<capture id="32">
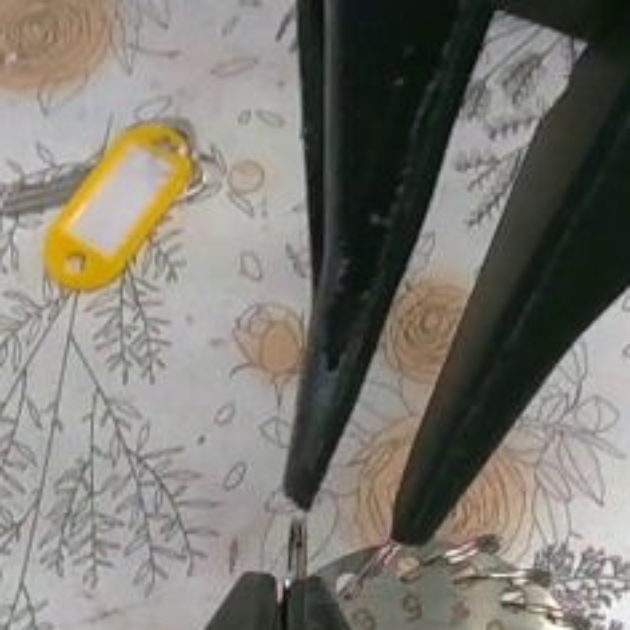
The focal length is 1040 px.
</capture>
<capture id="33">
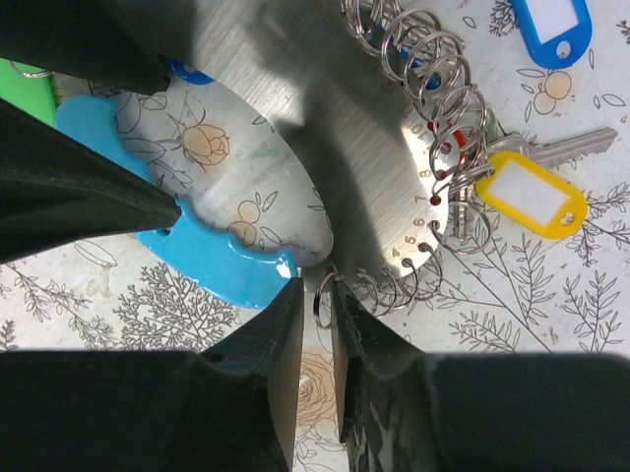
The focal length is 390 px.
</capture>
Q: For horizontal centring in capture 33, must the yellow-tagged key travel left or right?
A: left
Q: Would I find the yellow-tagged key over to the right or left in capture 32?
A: left
